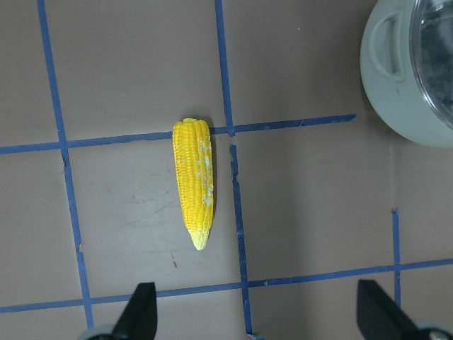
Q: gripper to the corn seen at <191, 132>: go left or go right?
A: left
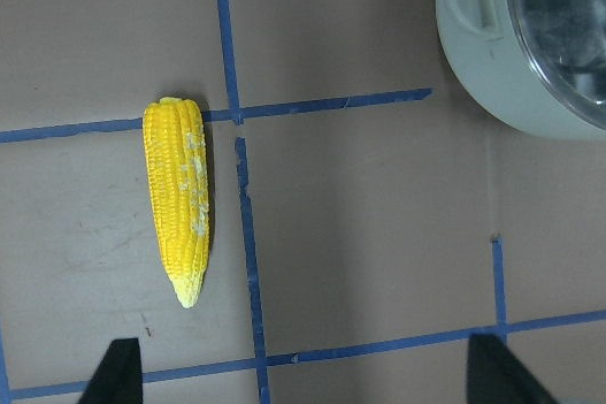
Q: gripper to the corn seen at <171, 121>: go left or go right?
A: left
